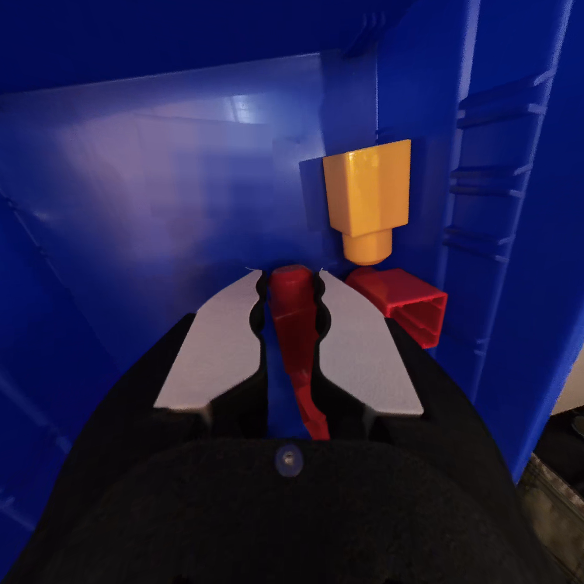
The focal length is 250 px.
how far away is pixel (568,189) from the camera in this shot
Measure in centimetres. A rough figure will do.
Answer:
7 centimetres.
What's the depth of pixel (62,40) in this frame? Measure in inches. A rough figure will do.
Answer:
3 inches.
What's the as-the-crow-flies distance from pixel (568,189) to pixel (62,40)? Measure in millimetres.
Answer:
159 millimetres.
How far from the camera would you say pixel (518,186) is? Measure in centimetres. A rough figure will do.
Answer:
8 centimetres.
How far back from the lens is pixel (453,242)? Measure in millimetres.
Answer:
109 millimetres.
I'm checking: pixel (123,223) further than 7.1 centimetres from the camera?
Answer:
Yes.
